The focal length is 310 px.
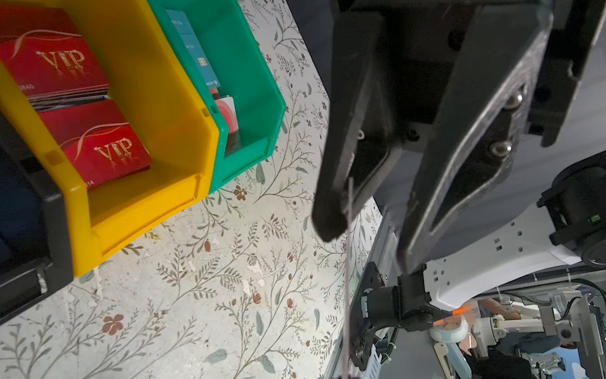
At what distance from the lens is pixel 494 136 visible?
115 millimetres

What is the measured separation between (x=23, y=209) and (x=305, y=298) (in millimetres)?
314

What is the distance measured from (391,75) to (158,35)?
0.641 ft

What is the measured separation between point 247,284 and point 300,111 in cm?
31.3

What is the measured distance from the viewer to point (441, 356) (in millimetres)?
796

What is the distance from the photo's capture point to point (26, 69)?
233mm

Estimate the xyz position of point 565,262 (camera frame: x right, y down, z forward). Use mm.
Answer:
(302, 78, 317)

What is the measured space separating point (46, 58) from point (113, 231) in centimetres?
12.2

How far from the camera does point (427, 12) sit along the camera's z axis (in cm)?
11.0

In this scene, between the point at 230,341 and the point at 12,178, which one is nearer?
the point at 12,178

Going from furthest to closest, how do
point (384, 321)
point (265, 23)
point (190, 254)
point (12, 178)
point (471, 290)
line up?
point (265, 23)
point (384, 321)
point (471, 290)
point (190, 254)
point (12, 178)

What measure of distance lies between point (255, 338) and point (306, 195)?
22.2 centimetres

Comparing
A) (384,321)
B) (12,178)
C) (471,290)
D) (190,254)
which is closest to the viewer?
(12,178)

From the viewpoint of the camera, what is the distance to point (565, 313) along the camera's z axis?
0.72 meters

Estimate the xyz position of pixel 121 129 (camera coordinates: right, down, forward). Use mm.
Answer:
(-144, -43, 279)

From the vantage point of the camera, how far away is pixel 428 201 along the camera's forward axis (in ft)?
0.29

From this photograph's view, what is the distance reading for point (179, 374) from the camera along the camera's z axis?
0.26 metres

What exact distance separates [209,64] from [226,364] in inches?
11.68

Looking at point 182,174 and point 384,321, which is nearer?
point 182,174

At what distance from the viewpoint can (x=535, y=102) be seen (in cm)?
11.4

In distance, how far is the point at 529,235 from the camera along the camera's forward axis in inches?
13.15

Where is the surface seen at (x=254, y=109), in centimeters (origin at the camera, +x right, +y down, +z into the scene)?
(-5.3, -8.5, 38.0)

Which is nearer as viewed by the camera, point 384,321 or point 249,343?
point 249,343
